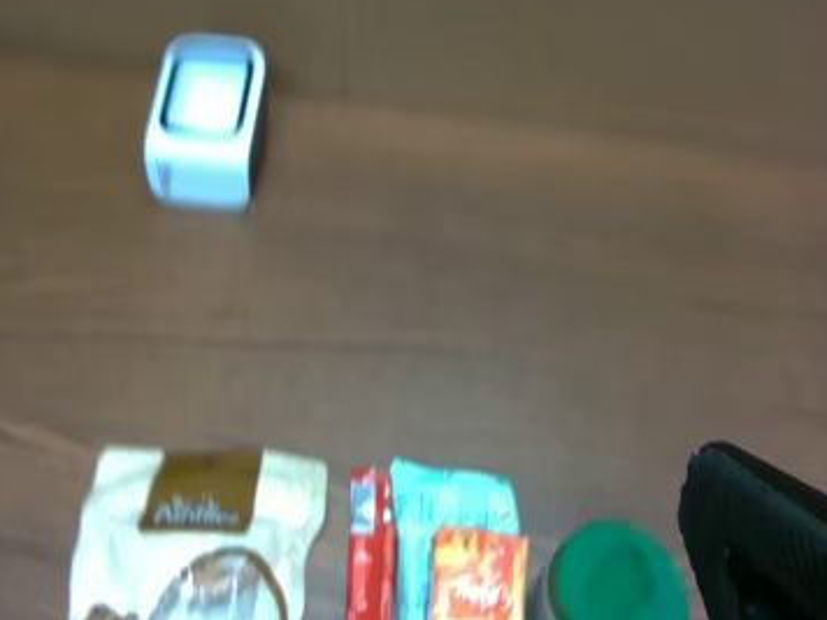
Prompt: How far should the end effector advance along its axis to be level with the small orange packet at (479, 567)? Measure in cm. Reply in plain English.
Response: The approach-axis offset between the TCP and the small orange packet at (479, 567) is 22.5 centimeters.

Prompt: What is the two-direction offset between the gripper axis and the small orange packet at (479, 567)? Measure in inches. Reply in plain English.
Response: Aligning the claw with the small orange packet at (479, 567) in the tool frame takes 3.3 inches right and 11.4 inches down.

